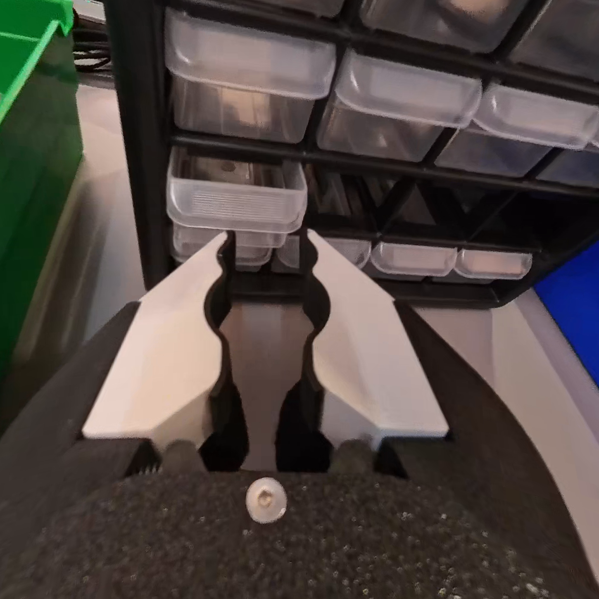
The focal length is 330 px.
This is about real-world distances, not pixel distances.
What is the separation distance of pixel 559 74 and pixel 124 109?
16.1cm

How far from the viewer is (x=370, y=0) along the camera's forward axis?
0.10 meters

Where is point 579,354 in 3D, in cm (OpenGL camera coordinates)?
(21.4, -3.9, -28.4)

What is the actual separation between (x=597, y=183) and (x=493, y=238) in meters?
0.06

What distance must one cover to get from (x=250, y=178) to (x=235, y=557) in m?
0.13

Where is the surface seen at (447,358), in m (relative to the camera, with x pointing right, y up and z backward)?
(0.034, -0.013, -0.083)

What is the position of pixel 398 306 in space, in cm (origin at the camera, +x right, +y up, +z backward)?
(2.7, -0.1, -9.7)

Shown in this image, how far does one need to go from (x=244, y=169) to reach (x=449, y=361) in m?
0.12

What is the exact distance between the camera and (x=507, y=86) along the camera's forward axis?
127mm

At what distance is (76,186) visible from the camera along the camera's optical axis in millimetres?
232

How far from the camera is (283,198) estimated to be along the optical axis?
12.9cm

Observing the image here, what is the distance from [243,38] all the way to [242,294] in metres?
0.14

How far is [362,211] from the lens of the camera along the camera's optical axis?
0.660 ft

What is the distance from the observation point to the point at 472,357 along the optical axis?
256 mm

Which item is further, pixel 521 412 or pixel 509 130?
pixel 521 412

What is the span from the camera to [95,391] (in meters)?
0.07

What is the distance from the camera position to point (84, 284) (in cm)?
19.6

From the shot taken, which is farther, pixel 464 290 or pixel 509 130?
pixel 464 290

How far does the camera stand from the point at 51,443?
60mm

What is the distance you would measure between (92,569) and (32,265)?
19.0 centimetres
